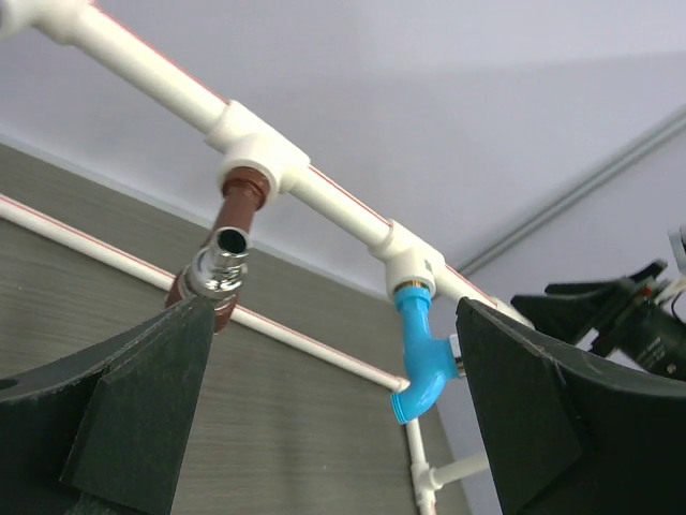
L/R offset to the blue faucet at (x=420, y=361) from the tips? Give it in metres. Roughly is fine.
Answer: 0.05 right
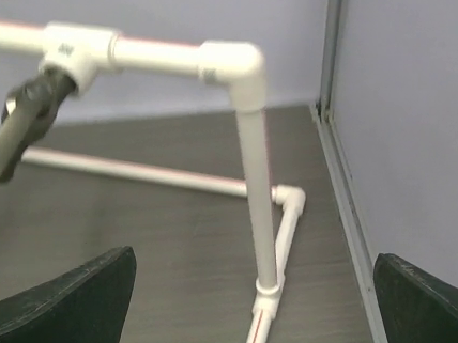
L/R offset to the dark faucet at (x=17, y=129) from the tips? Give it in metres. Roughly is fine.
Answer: 0.14 left
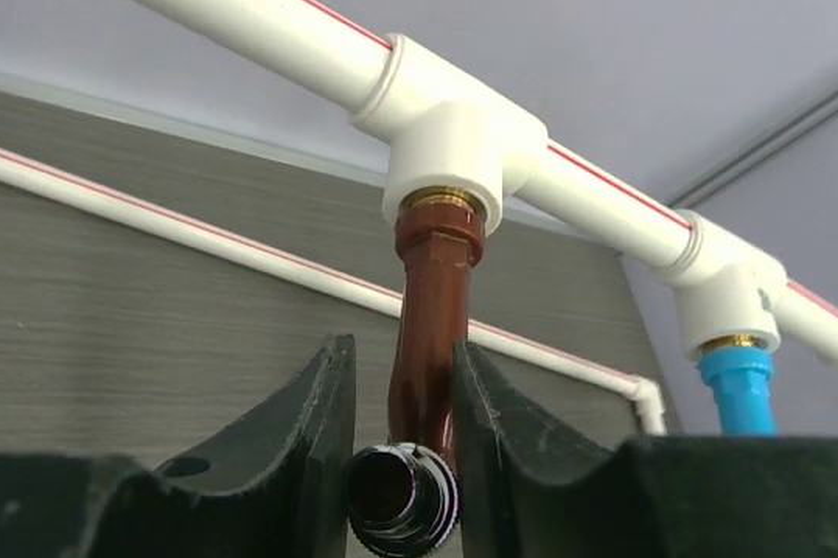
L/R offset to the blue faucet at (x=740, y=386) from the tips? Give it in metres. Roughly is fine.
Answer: 0.13 right
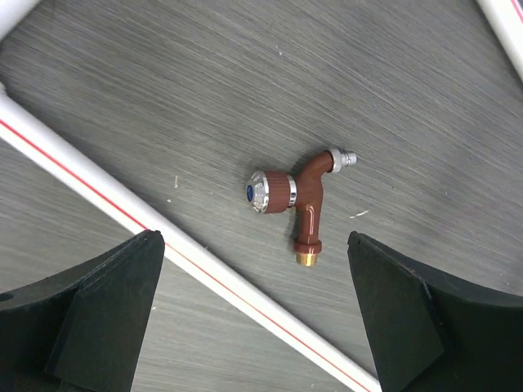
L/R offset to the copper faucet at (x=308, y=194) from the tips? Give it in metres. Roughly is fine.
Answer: 0.05 right
